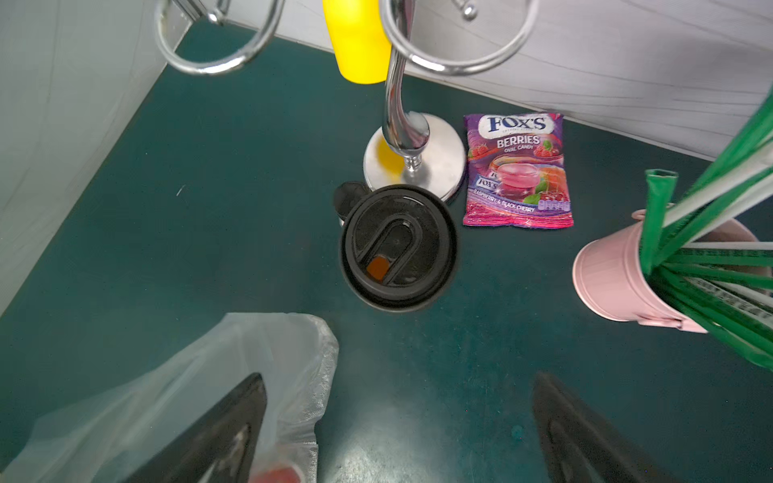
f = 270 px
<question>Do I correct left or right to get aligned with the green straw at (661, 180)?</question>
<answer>right</answer>
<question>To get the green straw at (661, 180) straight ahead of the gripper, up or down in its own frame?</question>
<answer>up</answer>
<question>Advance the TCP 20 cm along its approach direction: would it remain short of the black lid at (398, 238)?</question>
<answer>no</answer>
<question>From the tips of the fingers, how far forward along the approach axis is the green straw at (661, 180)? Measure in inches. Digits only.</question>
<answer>4.4</answer>
